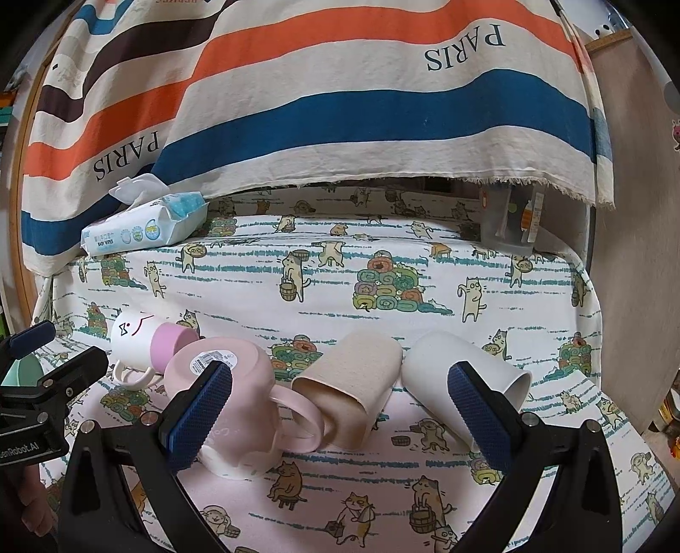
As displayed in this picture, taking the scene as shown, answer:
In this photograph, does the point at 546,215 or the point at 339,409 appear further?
the point at 546,215

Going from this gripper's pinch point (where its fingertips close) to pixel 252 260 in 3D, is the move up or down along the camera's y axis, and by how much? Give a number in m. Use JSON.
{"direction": "up", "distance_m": 0.066}

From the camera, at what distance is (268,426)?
15.6cm

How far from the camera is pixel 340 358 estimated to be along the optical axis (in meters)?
0.21

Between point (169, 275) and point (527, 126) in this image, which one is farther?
point (169, 275)

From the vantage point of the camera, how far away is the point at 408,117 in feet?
0.81

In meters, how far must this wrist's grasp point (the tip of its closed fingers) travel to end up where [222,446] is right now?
0.10

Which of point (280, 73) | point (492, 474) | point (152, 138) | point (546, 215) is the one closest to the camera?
point (492, 474)

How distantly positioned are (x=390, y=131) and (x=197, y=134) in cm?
25.5

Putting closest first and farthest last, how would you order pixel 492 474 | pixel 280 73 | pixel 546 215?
pixel 492 474
pixel 280 73
pixel 546 215

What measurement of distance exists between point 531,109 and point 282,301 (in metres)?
0.32

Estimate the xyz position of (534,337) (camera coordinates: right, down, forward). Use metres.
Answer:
(0.253, 0.066, 0.268)

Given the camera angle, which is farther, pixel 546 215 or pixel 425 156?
pixel 546 215

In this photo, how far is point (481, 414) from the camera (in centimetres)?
7.4

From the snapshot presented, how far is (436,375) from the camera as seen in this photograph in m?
0.21

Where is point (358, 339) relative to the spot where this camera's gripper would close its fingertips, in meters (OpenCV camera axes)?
(0.016, 0.014, 0.121)

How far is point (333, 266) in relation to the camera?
0.876 feet

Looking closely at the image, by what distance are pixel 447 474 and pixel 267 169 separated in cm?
37.7

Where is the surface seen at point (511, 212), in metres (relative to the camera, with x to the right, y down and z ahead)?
(0.189, -0.082, 0.235)

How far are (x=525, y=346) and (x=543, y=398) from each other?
0.248ft

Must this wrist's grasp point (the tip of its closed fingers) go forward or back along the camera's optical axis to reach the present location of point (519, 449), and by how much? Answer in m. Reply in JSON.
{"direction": "back", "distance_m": 0.078}

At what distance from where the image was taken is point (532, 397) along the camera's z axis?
0.750 ft

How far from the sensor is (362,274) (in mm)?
267

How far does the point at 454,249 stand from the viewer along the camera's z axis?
0.26 m

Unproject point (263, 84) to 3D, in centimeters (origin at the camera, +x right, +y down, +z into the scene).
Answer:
(-9.8, -25.7, 24.7)

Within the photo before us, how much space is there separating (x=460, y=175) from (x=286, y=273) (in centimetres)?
22.1

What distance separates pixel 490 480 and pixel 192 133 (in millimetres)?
506
